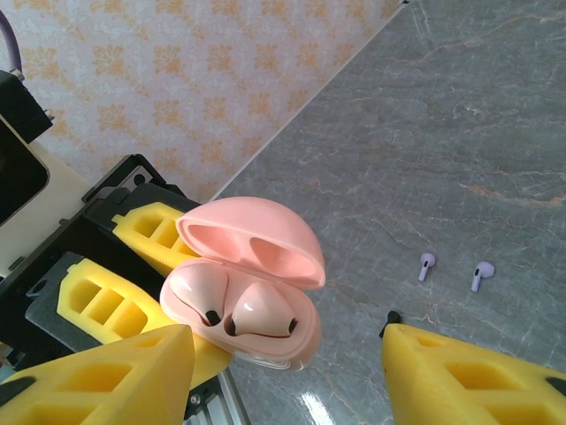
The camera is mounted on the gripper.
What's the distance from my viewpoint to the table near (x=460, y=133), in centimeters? Around 45.8 centimeters.
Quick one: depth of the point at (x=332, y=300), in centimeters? 43.9 centimeters.
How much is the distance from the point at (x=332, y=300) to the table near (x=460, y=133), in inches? Roughly 10.9 inches in a straight line.
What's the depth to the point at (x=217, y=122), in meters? Approximately 0.709 meters.
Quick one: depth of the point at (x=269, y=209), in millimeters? It's roughly 110 millimeters from the lens.
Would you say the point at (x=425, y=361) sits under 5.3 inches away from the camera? Yes.
